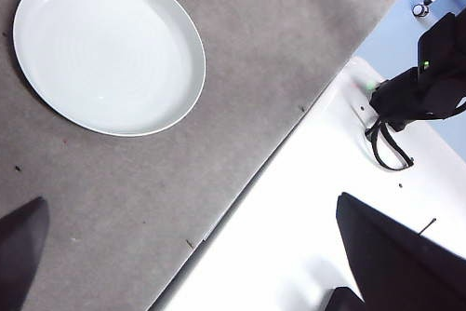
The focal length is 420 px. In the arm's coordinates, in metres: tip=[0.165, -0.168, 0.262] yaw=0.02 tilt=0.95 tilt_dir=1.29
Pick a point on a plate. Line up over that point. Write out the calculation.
Plate: pixel (108, 47)
Spot straight below the gripper: (70, 297)
Offset right in the picture ≈ 0.001 m
Offset up in the picture ≈ 0.224 m
Picture right, in the arm's axes = (cos(yaw), sin(yaw)) = (cos(0.02), sin(0.02)) = (1.000, 0.020)
Picture up, in the arm's axes = (-sin(yaw), cos(yaw)) = (-0.020, 1.000)
Move = offset right × picture right + offset up × picture up = 0.001 × (1.000, 0.020) + 0.224 × (-0.020, 1.000) = (-0.003, 0.224) m
Target = tip + move = (0.165, -0.168) + (-0.003, 0.224) = (0.162, 0.056) m
Distance to move = √((-0.003)² + 0.224²) = 0.224 m
Lined up to begin with (within 0.02 m)? 0.224 ≥ 0.02, so no
